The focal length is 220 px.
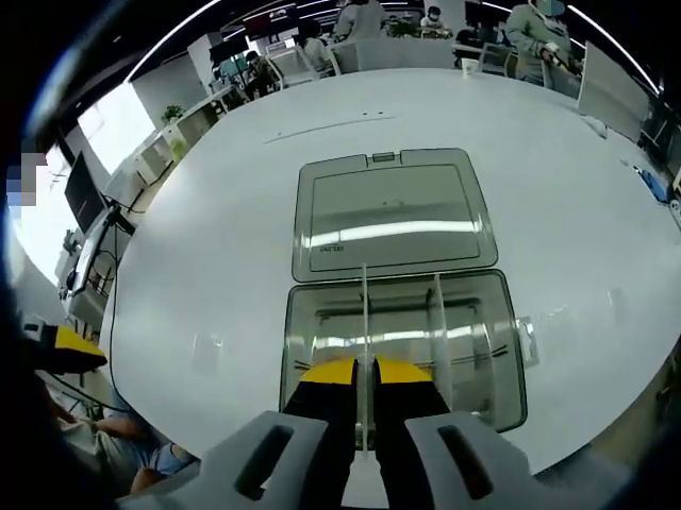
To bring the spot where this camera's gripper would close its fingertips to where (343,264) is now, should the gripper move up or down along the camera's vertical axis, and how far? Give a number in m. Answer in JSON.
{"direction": "up", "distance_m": 0.052}

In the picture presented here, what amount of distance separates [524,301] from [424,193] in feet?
0.46

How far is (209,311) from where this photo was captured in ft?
0.73

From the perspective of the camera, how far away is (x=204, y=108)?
258.0cm

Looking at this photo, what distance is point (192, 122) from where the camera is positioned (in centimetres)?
242.7

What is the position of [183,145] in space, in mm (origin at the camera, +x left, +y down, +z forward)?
(2819, -1860, 2453)

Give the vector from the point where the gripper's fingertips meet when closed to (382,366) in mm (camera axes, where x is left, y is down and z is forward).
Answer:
(0, -7, -34)

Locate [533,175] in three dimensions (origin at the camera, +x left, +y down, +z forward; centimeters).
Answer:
(-27.3, -12.9, 24.8)

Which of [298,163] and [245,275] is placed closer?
[245,275]

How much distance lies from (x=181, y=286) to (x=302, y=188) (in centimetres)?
24.0

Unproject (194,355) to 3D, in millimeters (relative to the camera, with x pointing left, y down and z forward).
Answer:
(193, 114, 195)

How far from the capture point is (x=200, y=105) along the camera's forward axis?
7.365 ft

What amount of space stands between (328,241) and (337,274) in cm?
3.0

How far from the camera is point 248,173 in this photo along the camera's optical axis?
0.37 m

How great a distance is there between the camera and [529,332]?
0.497 feet

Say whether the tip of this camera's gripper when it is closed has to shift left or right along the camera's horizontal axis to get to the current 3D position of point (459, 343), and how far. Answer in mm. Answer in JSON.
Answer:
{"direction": "right", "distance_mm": 74}

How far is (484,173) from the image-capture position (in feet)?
0.86

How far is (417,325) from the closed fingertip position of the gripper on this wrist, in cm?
6.5

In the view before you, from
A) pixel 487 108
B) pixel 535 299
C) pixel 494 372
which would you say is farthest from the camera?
pixel 487 108

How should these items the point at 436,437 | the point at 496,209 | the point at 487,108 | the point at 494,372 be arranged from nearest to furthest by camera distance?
the point at 436,437, the point at 494,372, the point at 496,209, the point at 487,108

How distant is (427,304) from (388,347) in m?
0.05

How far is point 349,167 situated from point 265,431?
0.20 metres

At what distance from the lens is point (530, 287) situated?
17.2cm

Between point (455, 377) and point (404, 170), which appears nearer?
point (455, 377)

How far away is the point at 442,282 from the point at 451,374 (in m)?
0.08

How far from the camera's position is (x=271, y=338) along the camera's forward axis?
195 mm

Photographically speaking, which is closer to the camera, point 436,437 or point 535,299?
point 436,437
